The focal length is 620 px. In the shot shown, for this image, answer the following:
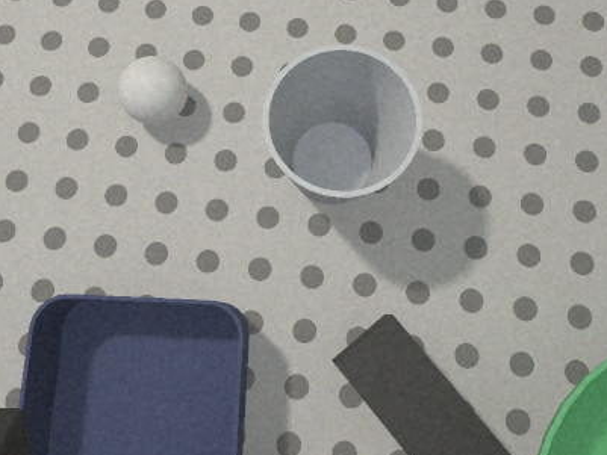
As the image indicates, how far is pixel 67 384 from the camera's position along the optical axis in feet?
1.22

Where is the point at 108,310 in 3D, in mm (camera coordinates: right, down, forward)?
(-119, 50, 377)

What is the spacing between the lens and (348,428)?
0.37 metres

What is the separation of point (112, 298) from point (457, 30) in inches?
10.93

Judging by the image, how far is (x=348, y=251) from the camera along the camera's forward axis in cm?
38.7

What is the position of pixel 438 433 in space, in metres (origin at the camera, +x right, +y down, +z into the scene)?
(0.071, 0.109, 0.340)

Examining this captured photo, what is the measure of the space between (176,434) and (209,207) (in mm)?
135

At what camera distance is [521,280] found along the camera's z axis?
0.39m

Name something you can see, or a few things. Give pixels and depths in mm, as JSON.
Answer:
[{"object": "tray", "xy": [133, 417], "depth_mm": 369}, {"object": "block", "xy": [424, 414], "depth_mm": 341}, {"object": "cup", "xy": [341, 123], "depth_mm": 393}]

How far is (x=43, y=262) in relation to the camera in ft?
1.26

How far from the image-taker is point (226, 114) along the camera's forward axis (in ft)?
1.30

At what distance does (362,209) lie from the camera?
39.1 cm

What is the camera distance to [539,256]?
0.39m
